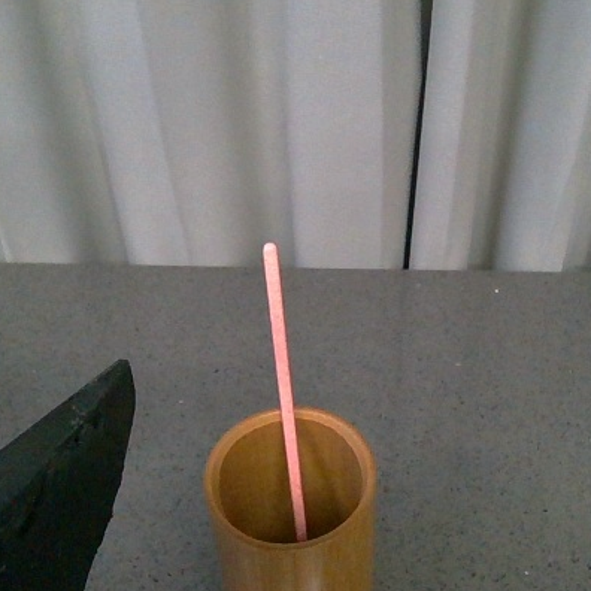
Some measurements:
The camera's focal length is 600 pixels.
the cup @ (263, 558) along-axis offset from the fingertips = 7 cm
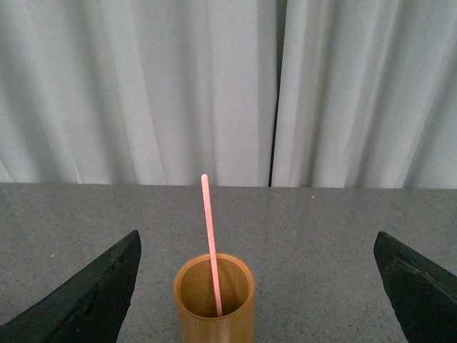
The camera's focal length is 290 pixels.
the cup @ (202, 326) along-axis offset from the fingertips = 7 cm
